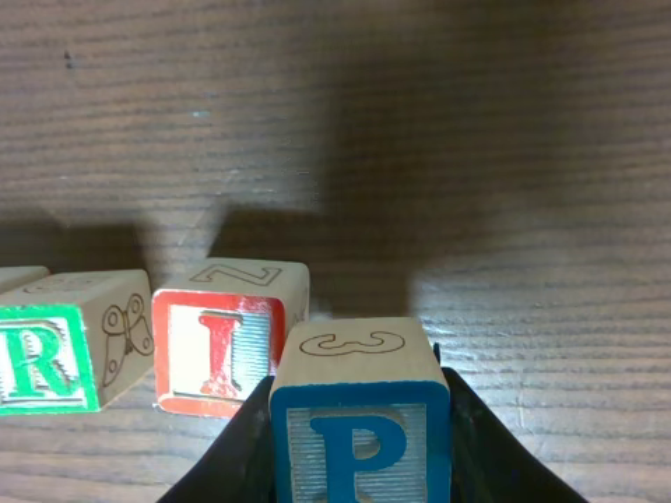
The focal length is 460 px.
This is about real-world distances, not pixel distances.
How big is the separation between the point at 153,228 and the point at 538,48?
112mm

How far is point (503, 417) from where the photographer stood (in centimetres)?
12.9

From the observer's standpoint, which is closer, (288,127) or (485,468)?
(485,468)

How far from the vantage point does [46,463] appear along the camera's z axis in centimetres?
15.2

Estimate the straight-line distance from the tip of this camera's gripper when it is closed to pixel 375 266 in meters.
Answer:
0.043

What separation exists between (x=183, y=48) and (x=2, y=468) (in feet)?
0.489

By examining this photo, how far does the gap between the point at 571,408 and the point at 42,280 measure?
0.154 m

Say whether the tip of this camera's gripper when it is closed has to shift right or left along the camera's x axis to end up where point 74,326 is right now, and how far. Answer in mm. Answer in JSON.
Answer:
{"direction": "left", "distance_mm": 62}

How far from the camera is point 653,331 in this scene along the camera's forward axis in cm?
11.9

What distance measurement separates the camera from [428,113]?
0.376 ft

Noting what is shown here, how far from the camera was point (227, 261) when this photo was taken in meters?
0.125

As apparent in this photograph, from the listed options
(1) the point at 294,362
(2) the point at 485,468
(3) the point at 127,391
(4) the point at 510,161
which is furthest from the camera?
(3) the point at 127,391

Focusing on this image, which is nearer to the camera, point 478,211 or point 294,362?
point 294,362

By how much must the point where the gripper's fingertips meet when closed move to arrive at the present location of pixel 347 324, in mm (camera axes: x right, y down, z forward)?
(0, -18, 6)

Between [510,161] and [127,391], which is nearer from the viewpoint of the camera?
[510,161]

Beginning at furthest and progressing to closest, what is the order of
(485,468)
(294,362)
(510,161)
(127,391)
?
(127,391) → (510,161) → (294,362) → (485,468)

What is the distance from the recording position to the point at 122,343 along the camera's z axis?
0.118 meters

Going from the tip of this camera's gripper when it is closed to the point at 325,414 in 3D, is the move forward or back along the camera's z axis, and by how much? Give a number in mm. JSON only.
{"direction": "back", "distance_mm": 20}

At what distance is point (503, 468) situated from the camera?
6.1 cm

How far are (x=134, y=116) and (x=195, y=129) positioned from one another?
0.017 meters

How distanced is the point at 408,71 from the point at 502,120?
0.087 feet

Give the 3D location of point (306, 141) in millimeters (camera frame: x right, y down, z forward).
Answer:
(-7, -29, 120)

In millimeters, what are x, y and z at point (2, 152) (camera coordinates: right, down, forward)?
(-94, -28, 131)

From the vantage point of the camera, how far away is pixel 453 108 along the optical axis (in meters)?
0.114

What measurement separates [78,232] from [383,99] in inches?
3.71

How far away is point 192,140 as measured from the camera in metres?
0.123

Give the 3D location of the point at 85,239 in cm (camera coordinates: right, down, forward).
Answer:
(-7.2, -0.3, 13.3)
